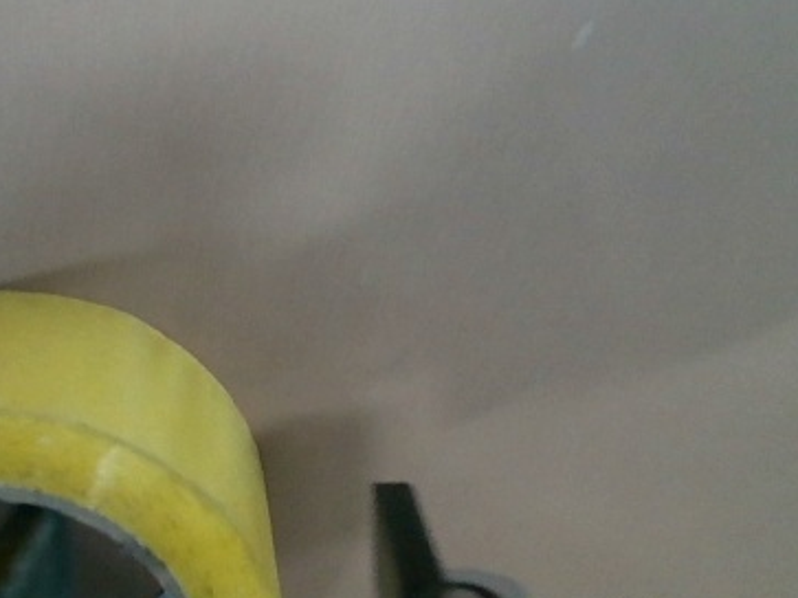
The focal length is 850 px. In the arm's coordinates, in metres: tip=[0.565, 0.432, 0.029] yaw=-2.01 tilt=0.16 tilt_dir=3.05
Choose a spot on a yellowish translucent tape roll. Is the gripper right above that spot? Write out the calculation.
Yellowish translucent tape roll: at (5, 394)
Spot straight below the gripper: (221, 519)
Error right in the picture ≈ -0.034 m
Error up in the picture ≈ 0.036 m
Picture right, in the arm's axes = (cos(yaw), sin(yaw)) = (cos(-2.01), sin(-2.01)) = (-0.425, -0.905)
Picture up, in the arm's axes = (-sin(yaw), cos(yaw)) = (0.905, -0.425)
Move = error right × picture right + error up × picture up = -0.034 × (-0.425, -0.905) + 0.036 × (0.905, -0.425) = (0.047, 0.015) m
Goal = tip + move = (0.565, 0.432) + (0.047, 0.015) = (0.612, 0.447) m
Distance to move = √(0.047² + 0.015²) = 0.049 m
Lined up (within 0.02 m)? 0.049 ≥ 0.02, so no
